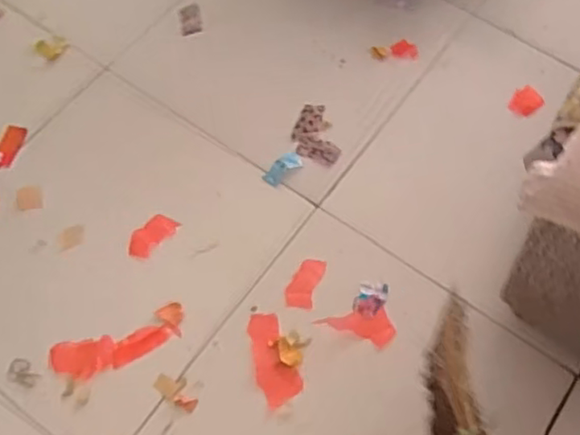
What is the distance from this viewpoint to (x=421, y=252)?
126.4cm

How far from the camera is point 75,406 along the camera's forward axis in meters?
1.274

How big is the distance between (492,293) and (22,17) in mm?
1341

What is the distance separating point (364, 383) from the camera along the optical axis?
117.4 centimetres

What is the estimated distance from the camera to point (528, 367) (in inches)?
45.56

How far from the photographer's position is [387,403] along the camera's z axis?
1.151 m

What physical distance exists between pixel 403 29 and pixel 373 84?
6.91 inches

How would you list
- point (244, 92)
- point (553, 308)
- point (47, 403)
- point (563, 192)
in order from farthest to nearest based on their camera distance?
1. point (244, 92)
2. point (47, 403)
3. point (553, 308)
4. point (563, 192)

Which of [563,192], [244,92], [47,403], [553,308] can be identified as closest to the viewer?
[563,192]

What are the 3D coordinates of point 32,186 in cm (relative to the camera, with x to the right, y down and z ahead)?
(-52.7, -7.1, 147.7)

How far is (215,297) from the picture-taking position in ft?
4.274

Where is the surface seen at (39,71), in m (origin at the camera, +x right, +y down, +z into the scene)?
(-0.578, -0.351, 1.641)

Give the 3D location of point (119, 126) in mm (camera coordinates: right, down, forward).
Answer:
(-363, -204, 1489)

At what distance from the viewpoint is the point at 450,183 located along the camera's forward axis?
130.2 cm

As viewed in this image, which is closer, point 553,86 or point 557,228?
point 557,228

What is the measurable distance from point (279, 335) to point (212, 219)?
28.6 centimetres

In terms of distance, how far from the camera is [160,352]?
1.268 metres

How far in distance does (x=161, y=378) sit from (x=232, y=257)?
25.4 centimetres

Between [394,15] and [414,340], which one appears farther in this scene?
[394,15]

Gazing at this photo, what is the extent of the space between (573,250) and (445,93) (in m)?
0.686

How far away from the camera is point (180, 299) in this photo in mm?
1314

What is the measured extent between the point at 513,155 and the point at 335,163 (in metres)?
0.387
